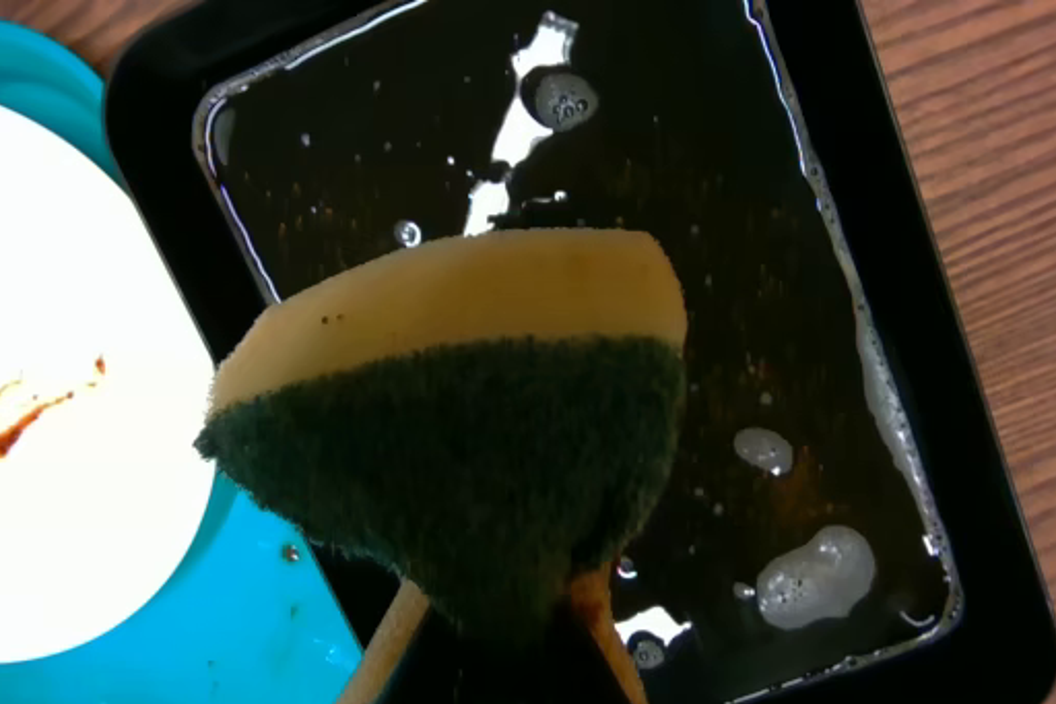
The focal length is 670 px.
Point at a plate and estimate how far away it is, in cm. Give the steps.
Location: (25, 492)
Endpoints: (28, 120), (28, 657)
Size in pixels = 657 − 120 = 537 px
Physical size ≈ 17.6 cm
Distance from the camera = focal length × physical size / size in pixels = 670 × 17.6 / 537 = 22.0 cm
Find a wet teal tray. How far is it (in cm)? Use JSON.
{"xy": [223, 667], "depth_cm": 24.8}
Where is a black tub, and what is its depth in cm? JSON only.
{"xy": [947, 682], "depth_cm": 21.4}
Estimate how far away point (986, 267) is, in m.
0.206
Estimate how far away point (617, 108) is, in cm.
20.1
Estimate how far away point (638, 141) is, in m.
0.202
